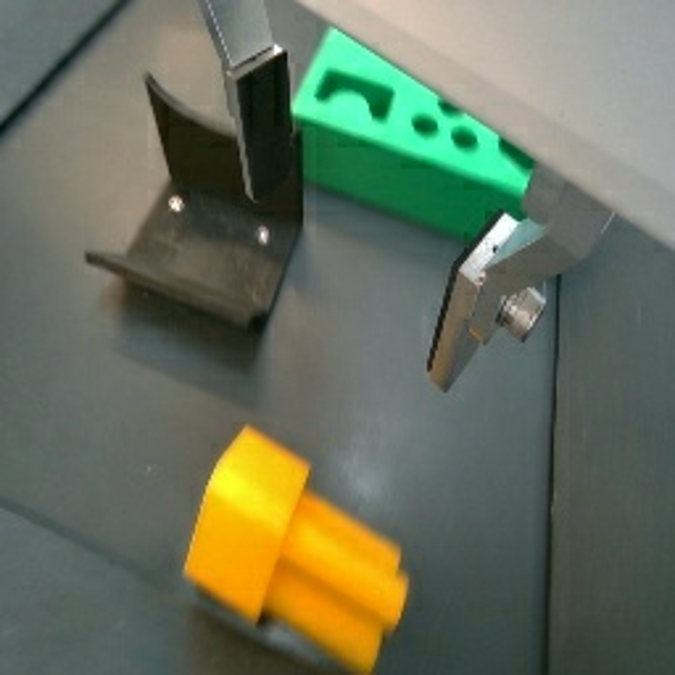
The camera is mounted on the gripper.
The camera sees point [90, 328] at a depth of 29 cm.
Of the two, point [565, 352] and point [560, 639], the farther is point [565, 352].
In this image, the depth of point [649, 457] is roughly 22 cm.
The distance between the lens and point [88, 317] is 30 cm.
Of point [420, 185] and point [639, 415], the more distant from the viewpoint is point [420, 185].
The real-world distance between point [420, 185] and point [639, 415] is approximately 19 cm.
